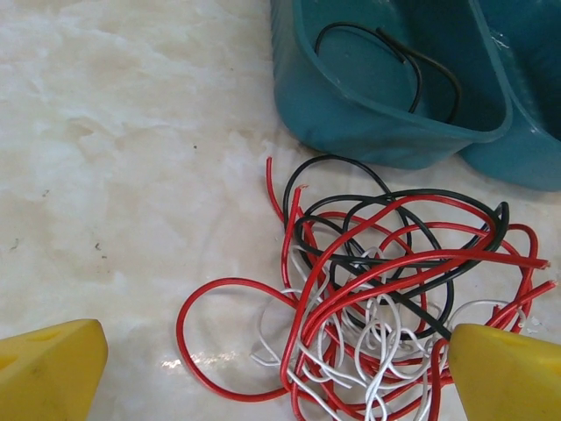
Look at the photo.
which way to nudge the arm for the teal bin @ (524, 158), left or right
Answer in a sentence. In this image, the teal bin @ (524, 158) sits on the gripper's right.
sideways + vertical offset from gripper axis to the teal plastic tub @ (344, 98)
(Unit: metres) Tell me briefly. Go 0.034 m to the right and 0.047 m up.
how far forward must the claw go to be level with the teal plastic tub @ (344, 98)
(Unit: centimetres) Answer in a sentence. Depth-wise, along the approach, the teal plastic tub @ (344, 98) lies in front of the fingers by 11.8 cm.
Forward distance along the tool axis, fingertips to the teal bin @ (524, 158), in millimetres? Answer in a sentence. The remaining forward travel before the fingers are even with the teal bin @ (524, 158) is 185 mm.
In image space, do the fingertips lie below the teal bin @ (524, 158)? Yes.
